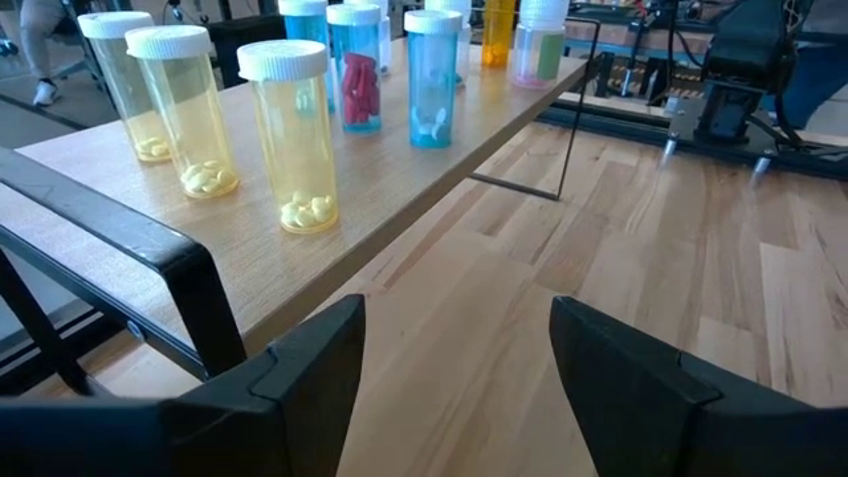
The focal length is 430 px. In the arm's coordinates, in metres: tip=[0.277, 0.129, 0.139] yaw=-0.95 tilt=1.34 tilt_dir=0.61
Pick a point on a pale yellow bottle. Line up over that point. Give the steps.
Pale yellow bottle: at (281, 64)
Going straight down, the gripper lands: below the image
Error right in the image: about -0.052 m
Error up in the image: about 0.048 m
Image right, in the arm's axes = (cos(yaw), sin(yaw)) = (cos(-0.95), sin(-0.95)) = (0.582, -0.813)
Image up, in the arm's axes = (-sin(yaw), cos(yaw)) = (0.813, 0.582)
Move = error right * image right + error up * image up = -0.052 * (0.582, -0.813) + 0.048 * (0.813, 0.582) = (0.009, 0.070) m
Goal = tip + move = (0.277, 0.129) + (0.009, 0.070) = (0.286, 0.199) m
Distance to move = sqrt(0.009^2 + 0.070^2) = 0.071 m
Lined up to begin with (within 0.02 m)? 0.071 >= 0.02, so no
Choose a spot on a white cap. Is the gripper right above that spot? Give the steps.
White cap: at (107, 25)
Going straight down, the gripper lands: below the image
Error right in the image: about -0.138 m
Error up in the image: about 0.108 m
Image right, in the arm's axes = (cos(yaw), sin(yaw)) = (cos(-0.95), sin(-0.95)) = (0.582, -0.813)
Image up, in the arm's axes = (-sin(yaw), cos(yaw)) = (0.813, 0.582)
Move = error right * image right + error up * image up = -0.138 * (0.582, -0.813) + 0.108 * (0.813, 0.582) = (0.007, 0.175) m
Goal = tip + move = (0.277, 0.129) + (0.007, 0.175) = (0.284, 0.304) m
Distance to move = sqrt(0.007^2 + 0.175^2) = 0.175 m
Lined up (within 0.02 m)? 0.175 >= 0.02, so no
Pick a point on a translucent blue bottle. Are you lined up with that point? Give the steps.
Translucent blue bottle: at (433, 25)
Going straight down, the gripper lands: below the image
Error right in the image: about -0.007 m
Error up in the image: about 0.133 m
Image right, in the arm's axes = (cos(yaw), sin(yaw)) = (cos(-0.95), sin(-0.95)) = (0.582, -0.813)
Image up, in the arm's axes = (-sin(yaw), cos(yaw)) = (0.813, 0.582)
Move = error right * image right + error up * image up = -0.007 * (0.582, -0.813) + 0.133 * (0.813, 0.582) = (0.104, 0.083) m
Goal = tip + move = (0.277, 0.129) + (0.104, 0.083) = (0.381, 0.212) m
Distance to move = sqrt(0.104^2 + 0.083^2) = 0.133 m
Lined up (within 0.02 m)? 0.133 >= 0.02, so no
